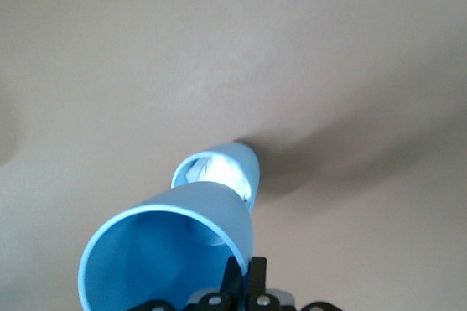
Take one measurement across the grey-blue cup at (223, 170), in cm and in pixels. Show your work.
True span ≈ 7.8 cm
Endpoints: (186, 159), (258, 181)
Span in the image = √((258 - 186)² + (181 - 159)²) = 75 px
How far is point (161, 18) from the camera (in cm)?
36.0
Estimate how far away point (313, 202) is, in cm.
39.6
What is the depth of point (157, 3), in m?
0.357
